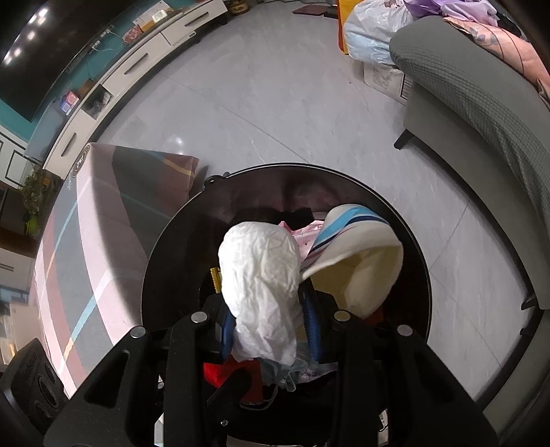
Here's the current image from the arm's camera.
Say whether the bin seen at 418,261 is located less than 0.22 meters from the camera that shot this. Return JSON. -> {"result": true}
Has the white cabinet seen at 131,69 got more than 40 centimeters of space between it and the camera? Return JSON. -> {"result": true}
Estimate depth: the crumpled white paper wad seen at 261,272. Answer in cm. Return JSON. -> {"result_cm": 10.1}
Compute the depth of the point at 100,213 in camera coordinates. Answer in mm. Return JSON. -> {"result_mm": 231}
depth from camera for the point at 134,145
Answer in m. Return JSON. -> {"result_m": 0.951}
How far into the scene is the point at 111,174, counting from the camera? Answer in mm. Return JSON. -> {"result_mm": 335}
